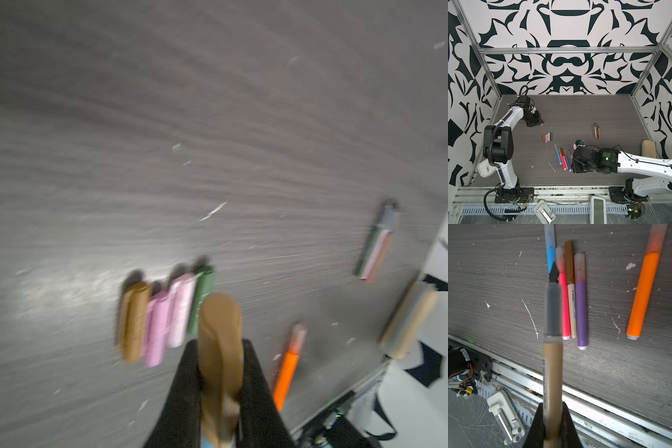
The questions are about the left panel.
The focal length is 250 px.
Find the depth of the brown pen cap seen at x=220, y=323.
3.0 in

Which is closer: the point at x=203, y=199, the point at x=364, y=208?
the point at x=203, y=199

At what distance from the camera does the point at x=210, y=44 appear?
6.0 in

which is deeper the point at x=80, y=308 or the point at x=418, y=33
the point at x=418, y=33

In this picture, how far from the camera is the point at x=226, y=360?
2.8 in

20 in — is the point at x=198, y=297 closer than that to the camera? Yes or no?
yes

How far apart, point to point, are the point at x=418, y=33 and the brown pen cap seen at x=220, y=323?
14.9 in

